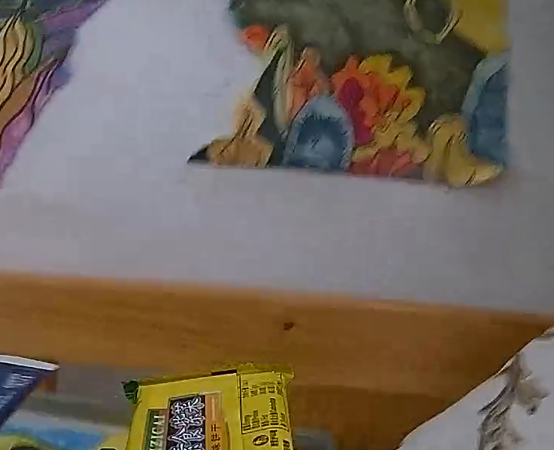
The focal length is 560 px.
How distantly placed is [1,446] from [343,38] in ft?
1.240

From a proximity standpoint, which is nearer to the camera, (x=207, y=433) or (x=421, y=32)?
(x=207, y=433)

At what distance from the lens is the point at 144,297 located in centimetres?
33.6

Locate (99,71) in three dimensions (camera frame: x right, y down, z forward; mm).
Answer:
(-135, -125, 419)

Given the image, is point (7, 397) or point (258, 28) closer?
point (7, 397)

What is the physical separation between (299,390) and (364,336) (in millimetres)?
51

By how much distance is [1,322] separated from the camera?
338 millimetres

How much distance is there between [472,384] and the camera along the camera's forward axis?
1.067ft

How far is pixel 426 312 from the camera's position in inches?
13.09

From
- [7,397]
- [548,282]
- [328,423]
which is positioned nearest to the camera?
[7,397]

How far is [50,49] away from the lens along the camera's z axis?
42.1 centimetres

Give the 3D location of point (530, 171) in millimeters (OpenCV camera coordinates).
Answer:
(197, -48, 408)

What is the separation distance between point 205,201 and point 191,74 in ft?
0.328

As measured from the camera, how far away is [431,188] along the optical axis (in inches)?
16.06

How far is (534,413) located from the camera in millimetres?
219

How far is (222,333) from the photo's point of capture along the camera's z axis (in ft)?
1.094

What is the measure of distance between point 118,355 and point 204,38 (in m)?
0.246

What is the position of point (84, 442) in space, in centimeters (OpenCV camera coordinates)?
(-11.9, 13.3, 31.7)

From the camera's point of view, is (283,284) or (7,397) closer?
(7,397)

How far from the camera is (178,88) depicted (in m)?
0.417

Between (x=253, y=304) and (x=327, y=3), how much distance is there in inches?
9.60

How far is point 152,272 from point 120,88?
0.146m

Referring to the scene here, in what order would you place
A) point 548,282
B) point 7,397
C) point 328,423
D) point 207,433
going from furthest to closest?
point 548,282 > point 328,423 > point 7,397 > point 207,433
